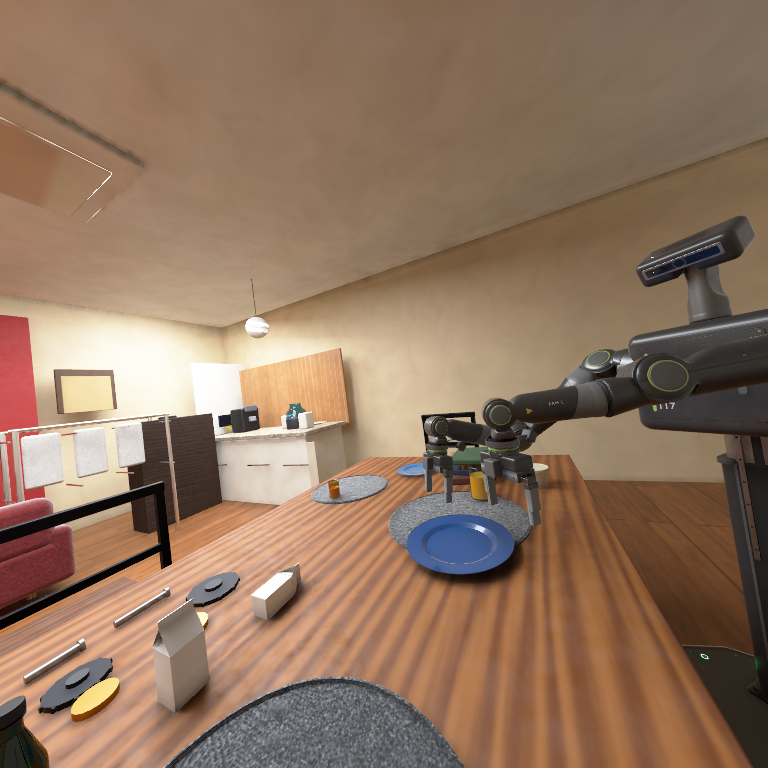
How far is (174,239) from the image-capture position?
268.1cm

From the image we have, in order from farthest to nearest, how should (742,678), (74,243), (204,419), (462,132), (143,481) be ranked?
(204,419)
(143,481)
(74,243)
(462,132)
(742,678)

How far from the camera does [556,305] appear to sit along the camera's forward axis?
10.081 ft

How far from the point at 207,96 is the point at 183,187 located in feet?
2.623

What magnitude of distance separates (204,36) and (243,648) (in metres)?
2.308

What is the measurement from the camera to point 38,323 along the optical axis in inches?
136.66

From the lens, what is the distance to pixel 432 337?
3.706m

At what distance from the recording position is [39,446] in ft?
7.815

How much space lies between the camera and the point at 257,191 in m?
2.223

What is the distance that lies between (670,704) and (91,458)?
392.4 cm

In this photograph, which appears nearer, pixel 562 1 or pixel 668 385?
pixel 668 385

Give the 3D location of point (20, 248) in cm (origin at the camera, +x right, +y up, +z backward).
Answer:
(-330.3, 123.1, -252.4)

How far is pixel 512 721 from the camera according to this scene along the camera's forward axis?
386 millimetres

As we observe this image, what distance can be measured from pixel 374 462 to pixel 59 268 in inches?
153.02

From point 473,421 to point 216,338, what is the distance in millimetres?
5353

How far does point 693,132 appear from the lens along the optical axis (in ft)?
7.236

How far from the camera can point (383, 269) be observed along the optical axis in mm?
3938

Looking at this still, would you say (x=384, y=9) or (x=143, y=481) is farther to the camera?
(x=143, y=481)

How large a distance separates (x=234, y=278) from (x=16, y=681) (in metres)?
3.847

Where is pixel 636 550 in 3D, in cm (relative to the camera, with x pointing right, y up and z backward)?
(163.2, -107.6, -179.4)

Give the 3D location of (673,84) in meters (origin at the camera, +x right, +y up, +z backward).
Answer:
(1.867, 1.932, -1.791)

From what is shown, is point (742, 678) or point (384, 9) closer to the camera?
point (742, 678)

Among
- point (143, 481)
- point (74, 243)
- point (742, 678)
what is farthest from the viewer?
point (143, 481)
